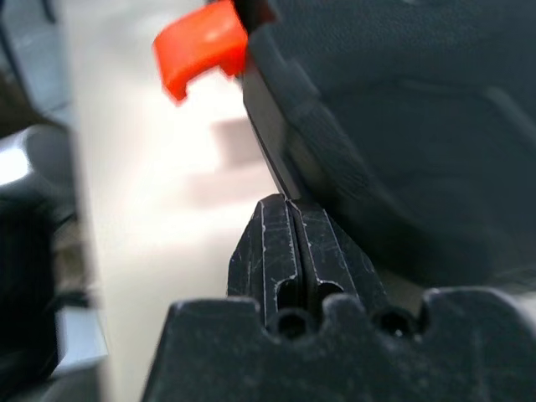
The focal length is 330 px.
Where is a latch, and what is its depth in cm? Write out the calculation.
Location: (203, 43)
Opposite edges: (159, 70), (245, 29)
Apparent size = sqrt((245 - 159)^2 + (70 - 29)^2) = 95 px
True size ≈ 3.6 cm
Distance from the camera = focal length * true size / apparent size = 330 * 3.6 / 95 = 12.5 cm
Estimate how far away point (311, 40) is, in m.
0.105
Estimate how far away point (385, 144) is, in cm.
9.4
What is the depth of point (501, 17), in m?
0.119
